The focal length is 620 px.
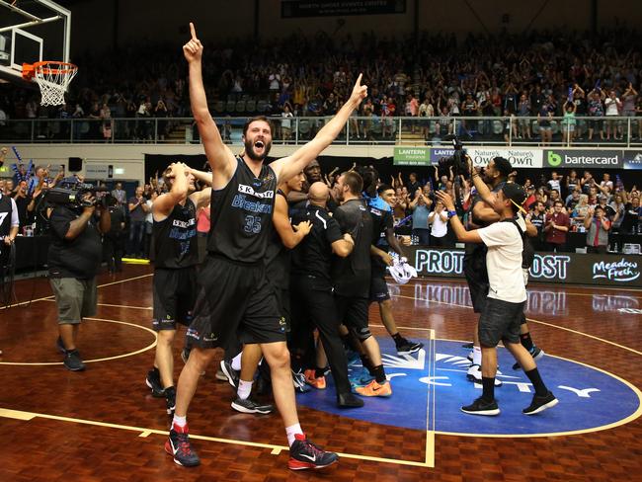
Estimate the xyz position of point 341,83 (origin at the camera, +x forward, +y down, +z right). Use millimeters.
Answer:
(24094, -6100, 784)

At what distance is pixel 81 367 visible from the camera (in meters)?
6.46

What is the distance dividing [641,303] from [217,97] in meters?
18.7

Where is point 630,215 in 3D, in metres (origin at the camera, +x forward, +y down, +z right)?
(16.05, -0.65, 7.99)

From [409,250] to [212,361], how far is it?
9820 mm

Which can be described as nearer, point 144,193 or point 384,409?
point 384,409

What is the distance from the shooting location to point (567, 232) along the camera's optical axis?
16.0 m

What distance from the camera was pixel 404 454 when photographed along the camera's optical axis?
177 inches

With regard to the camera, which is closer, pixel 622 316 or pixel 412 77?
pixel 622 316

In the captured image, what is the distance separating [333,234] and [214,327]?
161cm

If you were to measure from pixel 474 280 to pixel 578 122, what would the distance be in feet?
44.5

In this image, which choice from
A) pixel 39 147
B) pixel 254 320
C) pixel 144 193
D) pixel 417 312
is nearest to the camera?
pixel 254 320

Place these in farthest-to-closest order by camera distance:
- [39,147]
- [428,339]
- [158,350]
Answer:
1. [39,147]
2. [428,339]
3. [158,350]

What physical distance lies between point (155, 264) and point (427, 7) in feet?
83.8

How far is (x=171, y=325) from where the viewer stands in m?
5.49

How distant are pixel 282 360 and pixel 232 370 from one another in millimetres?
1923

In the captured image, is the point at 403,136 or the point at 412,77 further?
the point at 412,77

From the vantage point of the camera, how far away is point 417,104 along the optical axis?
70.6ft

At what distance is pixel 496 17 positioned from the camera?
1062 inches

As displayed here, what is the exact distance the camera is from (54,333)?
826cm

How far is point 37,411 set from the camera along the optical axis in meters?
5.20

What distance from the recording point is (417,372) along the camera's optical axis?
22.3 ft

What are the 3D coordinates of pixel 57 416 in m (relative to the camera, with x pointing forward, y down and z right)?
(5.10, 1.44, -2.16)
